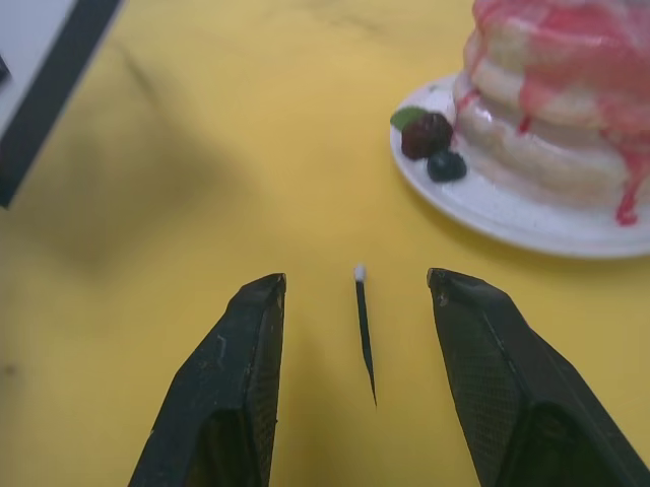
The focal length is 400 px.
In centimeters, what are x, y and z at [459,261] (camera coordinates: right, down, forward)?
(4.7, 0.8, 13.8)

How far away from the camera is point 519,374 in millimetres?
61

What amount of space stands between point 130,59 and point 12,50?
0.575 ft

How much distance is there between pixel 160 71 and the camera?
0.791ft

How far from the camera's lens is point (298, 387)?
0.110m

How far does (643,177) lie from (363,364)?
10.4cm

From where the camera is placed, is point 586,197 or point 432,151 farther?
point 432,151

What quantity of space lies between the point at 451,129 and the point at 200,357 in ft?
0.415

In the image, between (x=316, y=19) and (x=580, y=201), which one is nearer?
(x=580, y=201)

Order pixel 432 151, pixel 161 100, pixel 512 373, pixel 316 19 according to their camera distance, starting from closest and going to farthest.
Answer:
pixel 512 373 < pixel 432 151 < pixel 161 100 < pixel 316 19

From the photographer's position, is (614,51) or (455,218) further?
(455,218)

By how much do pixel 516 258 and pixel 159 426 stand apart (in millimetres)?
125

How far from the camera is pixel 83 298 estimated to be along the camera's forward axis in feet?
0.436

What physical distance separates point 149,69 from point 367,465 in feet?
0.820

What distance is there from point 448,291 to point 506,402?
0.030 m

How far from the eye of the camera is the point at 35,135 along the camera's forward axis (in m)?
0.103

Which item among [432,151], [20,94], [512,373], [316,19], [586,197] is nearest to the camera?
[512,373]

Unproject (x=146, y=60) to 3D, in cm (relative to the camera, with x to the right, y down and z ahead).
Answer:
(-11.6, -11.6, 25.3)

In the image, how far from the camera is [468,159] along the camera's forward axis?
0.474 feet

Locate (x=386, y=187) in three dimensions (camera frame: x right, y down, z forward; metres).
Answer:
(0.025, -0.022, 0.164)

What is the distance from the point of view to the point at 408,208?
156mm

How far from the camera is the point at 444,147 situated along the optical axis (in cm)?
15.0

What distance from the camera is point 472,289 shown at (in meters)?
0.081
